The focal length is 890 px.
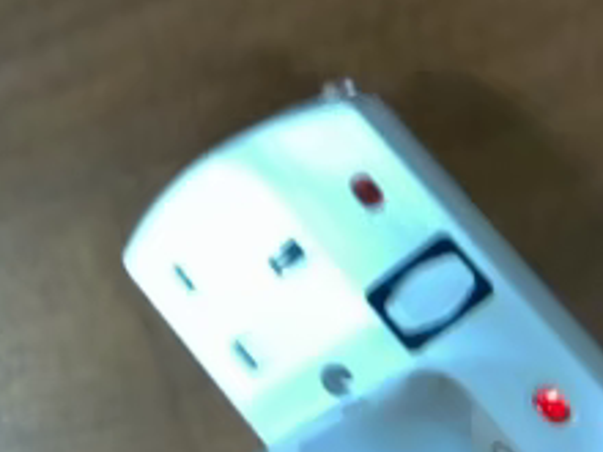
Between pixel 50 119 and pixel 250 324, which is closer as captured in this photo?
pixel 250 324

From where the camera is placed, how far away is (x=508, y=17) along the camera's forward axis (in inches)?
8.82

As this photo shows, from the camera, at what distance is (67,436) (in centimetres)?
23.2

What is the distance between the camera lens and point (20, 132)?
23.2 centimetres

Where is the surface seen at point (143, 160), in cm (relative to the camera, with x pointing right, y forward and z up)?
(-4.1, 23.0, 1.7)

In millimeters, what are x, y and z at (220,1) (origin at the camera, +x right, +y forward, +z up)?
(-21, 228, 58)

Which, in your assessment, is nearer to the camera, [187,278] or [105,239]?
[187,278]

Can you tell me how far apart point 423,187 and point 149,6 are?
0.09 meters

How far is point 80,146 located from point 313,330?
79 millimetres

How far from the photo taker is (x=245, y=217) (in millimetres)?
203

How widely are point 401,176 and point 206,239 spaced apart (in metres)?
0.04

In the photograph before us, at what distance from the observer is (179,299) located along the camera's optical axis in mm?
209

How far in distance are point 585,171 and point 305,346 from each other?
3.04 inches

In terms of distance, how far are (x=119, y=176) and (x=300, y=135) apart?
5.5cm

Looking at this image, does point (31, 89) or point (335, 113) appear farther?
point (31, 89)

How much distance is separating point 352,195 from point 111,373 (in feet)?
0.27

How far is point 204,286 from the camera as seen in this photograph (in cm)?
20.7

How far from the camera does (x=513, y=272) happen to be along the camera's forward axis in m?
0.21

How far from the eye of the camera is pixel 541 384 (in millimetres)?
201

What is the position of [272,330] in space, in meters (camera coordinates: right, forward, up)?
(-0.007, 0.206, -0.024)

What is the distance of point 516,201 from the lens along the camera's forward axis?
0.735ft
